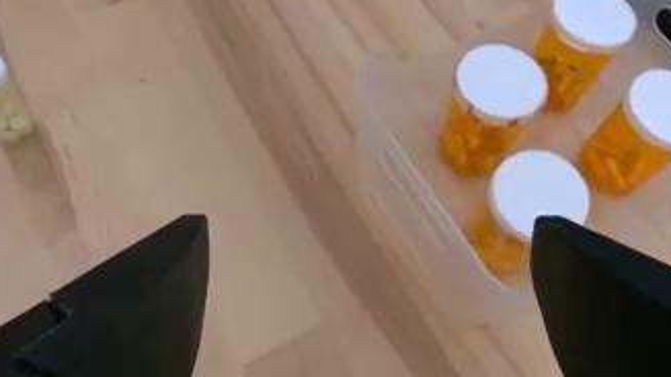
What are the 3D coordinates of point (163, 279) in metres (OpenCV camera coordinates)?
(-0.021, 0.011, 0.082)

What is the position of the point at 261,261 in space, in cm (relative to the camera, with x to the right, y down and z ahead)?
(-4.0, 3.8, 35.8)

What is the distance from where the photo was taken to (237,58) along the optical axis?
0.412 meters

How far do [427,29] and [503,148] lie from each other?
0.120 meters

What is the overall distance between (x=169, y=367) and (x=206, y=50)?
13.73 inches

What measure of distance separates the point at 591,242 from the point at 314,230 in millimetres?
277

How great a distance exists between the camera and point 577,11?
358mm

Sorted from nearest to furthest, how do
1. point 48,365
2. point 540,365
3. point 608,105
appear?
point 48,365
point 540,365
point 608,105

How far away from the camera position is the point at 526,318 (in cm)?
35.8

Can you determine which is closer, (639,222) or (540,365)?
(540,365)

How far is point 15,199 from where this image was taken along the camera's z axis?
359 mm

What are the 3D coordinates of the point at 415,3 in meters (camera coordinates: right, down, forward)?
(0.054, -0.126, 0.443)

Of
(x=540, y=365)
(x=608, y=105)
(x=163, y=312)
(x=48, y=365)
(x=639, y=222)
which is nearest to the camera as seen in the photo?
(x=48, y=365)

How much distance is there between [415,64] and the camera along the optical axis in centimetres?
42.2

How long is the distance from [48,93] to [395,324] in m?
0.241

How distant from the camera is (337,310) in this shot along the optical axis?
351mm

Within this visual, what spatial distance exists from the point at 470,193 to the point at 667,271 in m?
0.301

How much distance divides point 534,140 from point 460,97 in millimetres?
96

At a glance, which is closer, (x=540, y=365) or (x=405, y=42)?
(x=540, y=365)

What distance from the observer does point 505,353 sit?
1.150ft

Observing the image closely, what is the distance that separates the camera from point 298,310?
349 mm

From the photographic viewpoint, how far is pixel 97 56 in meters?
0.403

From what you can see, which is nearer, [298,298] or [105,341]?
[105,341]
